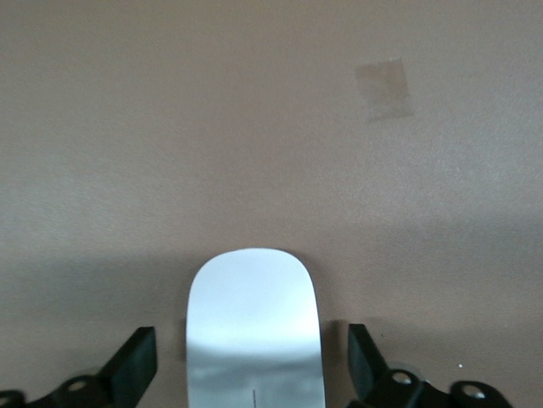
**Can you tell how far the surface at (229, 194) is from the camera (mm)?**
Approximately 159 millimetres

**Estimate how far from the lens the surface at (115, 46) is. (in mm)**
Approximately 164 millimetres

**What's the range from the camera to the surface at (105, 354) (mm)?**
Approximately 159 millimetres

